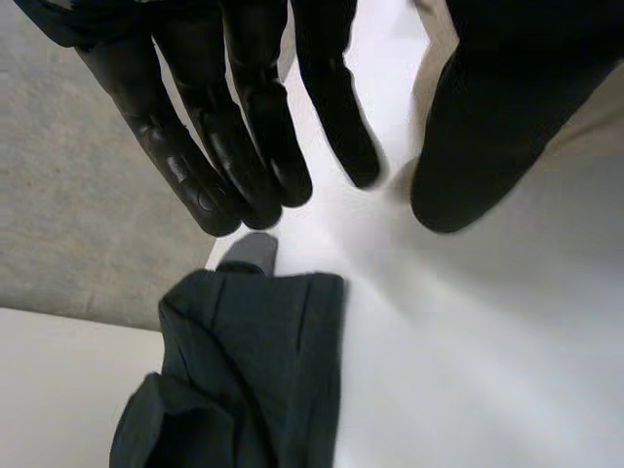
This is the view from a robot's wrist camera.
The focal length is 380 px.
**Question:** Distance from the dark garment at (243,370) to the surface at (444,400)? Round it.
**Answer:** About 18 cm, straight-line.

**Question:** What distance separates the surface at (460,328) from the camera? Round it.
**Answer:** It's roughly 18 cm from the lens.

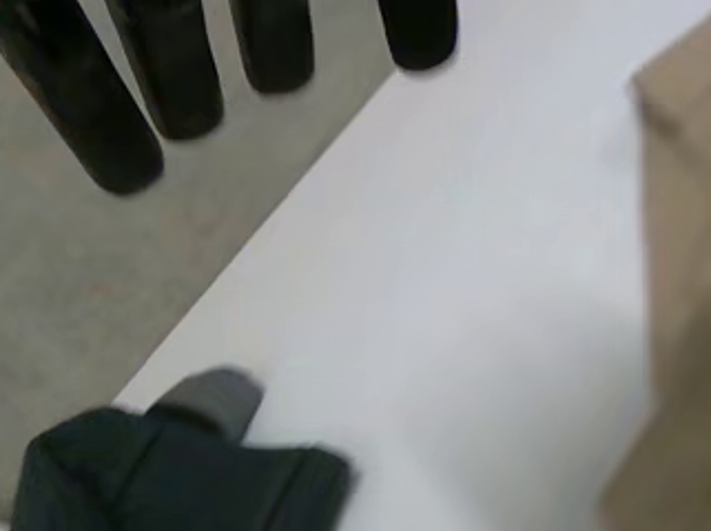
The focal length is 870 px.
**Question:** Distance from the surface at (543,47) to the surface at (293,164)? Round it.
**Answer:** About 24 cm, straight-line.

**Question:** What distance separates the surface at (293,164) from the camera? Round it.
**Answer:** It's roughly 69 cm from the lens.

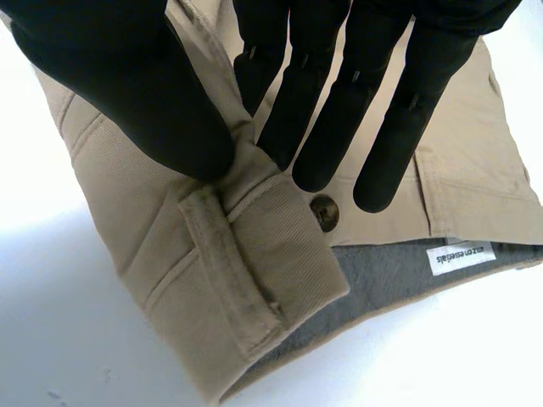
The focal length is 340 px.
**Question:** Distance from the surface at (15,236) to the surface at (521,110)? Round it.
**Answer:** About 47 cm, straight-line.

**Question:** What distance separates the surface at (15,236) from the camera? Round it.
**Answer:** It's roughly 13 cm from the lens.

